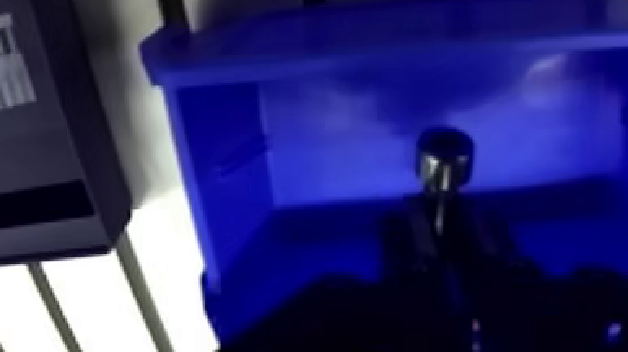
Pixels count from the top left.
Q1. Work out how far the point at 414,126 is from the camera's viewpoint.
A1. 22.5 cm

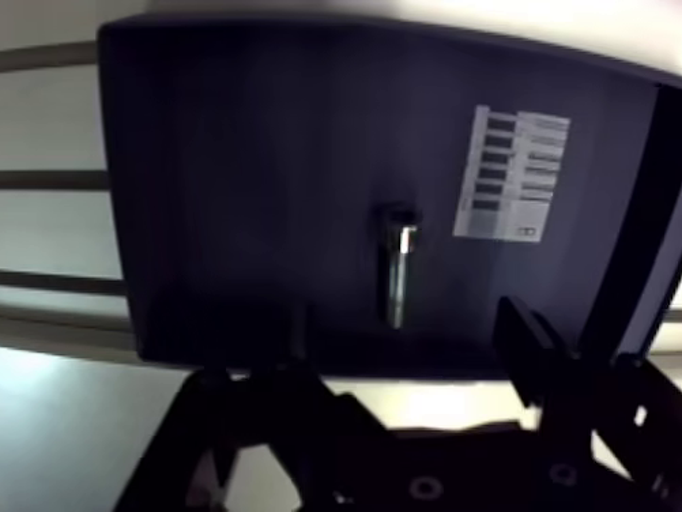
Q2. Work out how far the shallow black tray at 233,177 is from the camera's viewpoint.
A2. 17.9 cm

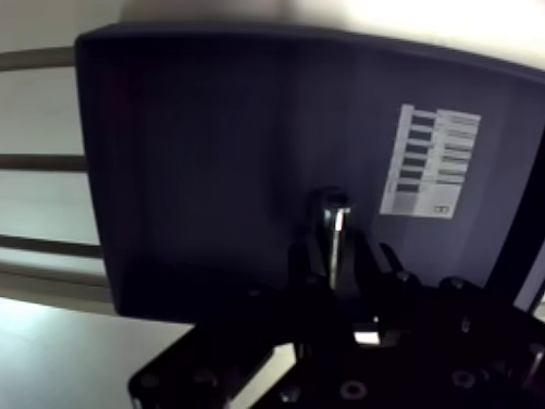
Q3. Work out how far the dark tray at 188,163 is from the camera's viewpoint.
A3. 16.9 cm

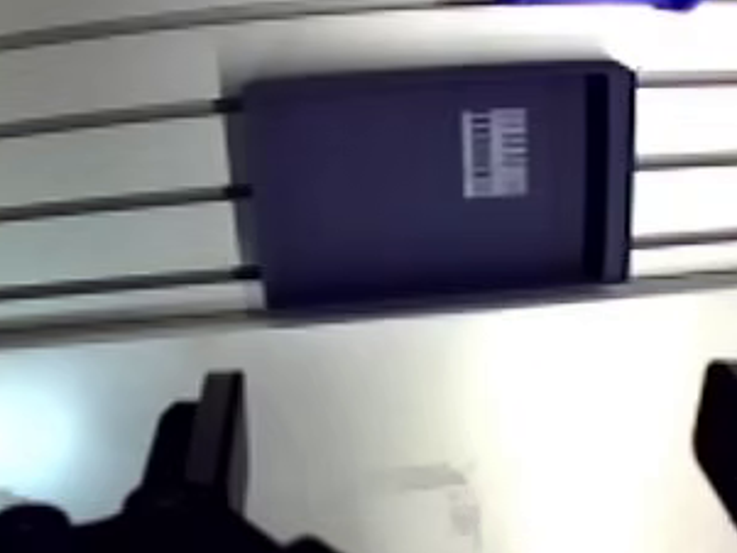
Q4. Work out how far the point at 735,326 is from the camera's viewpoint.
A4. 57.1 cm

